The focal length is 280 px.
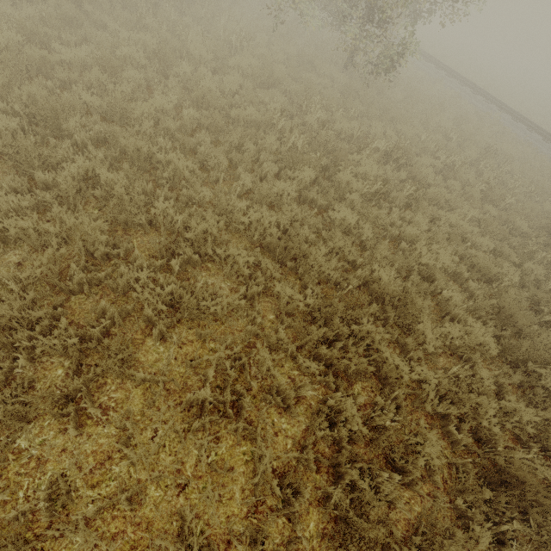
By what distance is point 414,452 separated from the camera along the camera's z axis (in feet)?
12.0

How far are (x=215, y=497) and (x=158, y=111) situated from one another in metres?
7.32

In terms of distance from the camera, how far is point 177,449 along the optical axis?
2.82 m

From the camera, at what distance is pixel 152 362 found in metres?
3.44

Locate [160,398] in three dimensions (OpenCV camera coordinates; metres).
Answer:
(-1.35, 1.44, 3.24)

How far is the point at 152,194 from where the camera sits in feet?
16.1

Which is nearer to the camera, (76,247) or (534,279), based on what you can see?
(76,247)

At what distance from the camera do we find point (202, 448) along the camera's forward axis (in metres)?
2.86

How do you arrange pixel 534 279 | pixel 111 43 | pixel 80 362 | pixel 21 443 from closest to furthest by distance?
pixel 21 443
pixel 80 362
pixel 111 43
pixel 534 279

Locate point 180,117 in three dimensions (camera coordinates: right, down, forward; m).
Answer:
(-2.17, -3.61, 6.30)

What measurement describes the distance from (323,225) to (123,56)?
677 cm

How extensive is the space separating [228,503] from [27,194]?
15.6 feet

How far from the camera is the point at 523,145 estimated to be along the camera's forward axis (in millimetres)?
15180

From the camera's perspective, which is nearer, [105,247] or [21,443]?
[21,443]

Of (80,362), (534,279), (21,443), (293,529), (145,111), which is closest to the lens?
(21,443)

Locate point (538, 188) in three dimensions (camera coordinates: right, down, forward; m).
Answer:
(10.34, -3.43, 10.83)

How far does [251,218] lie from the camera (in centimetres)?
471

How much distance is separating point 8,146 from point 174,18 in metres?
7.97

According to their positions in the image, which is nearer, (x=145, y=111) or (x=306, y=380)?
(x=306, y=380)

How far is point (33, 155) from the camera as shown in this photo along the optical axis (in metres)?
4.06

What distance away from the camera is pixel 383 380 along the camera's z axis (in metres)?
4.26

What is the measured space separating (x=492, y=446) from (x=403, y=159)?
7411 millimetres

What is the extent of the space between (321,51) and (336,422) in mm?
15713
